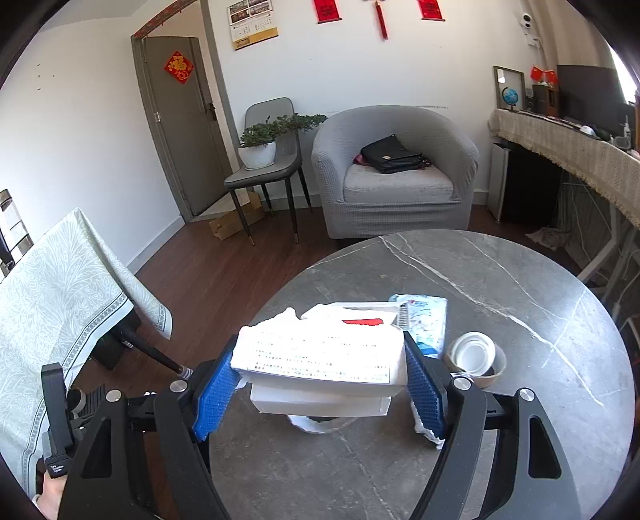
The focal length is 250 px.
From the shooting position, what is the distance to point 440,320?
0.201 meters

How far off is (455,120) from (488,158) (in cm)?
33.7

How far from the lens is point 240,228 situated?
1.660 m

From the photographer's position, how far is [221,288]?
3.901ft

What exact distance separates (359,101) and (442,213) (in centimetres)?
86.6

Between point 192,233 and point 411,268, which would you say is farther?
point 192,233

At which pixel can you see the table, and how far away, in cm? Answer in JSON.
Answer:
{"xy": [520, 312], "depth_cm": 20.0}

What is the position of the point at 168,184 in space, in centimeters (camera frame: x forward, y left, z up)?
(185.6, 138.9, 78.7)

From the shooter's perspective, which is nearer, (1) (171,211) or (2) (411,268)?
(2) (411,268)

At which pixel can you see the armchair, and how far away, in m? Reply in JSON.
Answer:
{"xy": [396, 176], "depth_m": 0.991}

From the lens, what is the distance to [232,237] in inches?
63.74

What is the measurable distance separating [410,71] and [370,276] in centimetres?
144.7

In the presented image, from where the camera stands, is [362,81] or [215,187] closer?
[362,81]

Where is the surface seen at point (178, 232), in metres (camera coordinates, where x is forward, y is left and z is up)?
(1.990, 1.307, 0.347)

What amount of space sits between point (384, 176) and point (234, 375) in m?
1.079

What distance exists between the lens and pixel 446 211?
3.054 feet

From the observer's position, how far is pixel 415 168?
1.030 metres

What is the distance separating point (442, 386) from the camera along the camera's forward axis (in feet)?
0.229

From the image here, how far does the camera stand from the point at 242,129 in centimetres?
145.0

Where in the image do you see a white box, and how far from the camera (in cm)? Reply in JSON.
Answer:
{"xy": [320, 356], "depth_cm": 9.7}
